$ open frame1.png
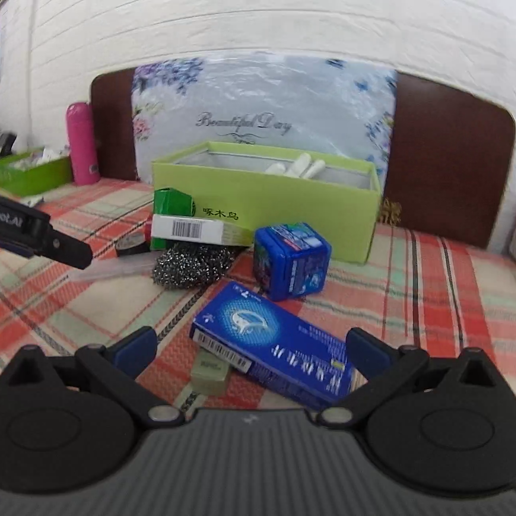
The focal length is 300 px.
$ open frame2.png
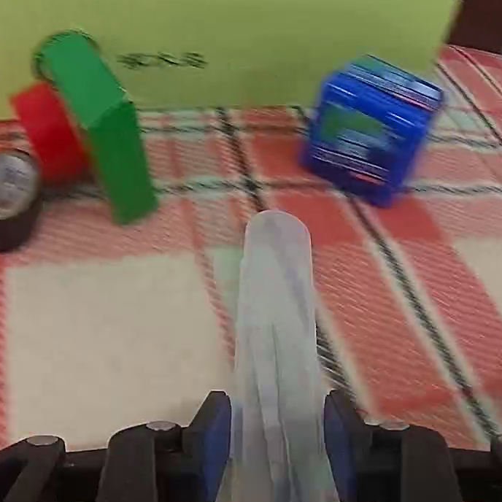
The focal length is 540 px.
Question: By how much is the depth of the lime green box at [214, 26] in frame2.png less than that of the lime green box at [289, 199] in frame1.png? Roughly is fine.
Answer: 0.05 m.

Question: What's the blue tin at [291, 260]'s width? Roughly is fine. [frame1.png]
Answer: 0.07 m.

